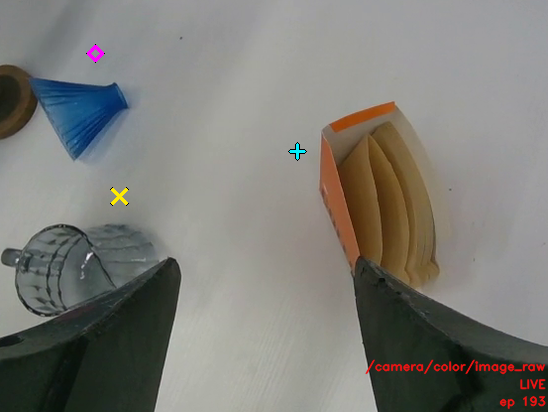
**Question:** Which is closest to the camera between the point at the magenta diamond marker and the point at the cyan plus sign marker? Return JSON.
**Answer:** {"answer": "point at the cyan plus sign marker"}

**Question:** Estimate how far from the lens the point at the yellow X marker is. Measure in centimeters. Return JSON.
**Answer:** {"answer_cm": 43.1}

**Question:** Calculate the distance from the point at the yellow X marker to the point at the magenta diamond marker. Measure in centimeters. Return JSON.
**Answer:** {"answer_cm": 19.9}

